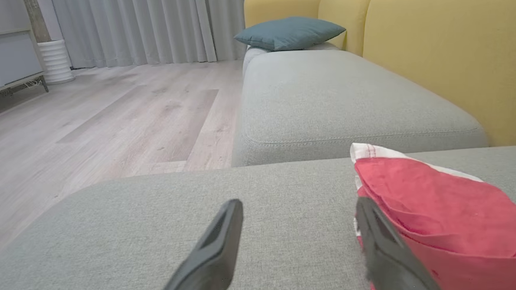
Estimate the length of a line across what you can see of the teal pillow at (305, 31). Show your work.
Physical span ≈ 64.3 cm
Opposite edges: (235, 38), (345, 28)
Span in the image = sqrt((345 - 235)^2 + (38 - 28)^2) = 110 px
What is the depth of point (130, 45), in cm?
321.5
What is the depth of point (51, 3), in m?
2.904
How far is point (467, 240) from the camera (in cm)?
18.3
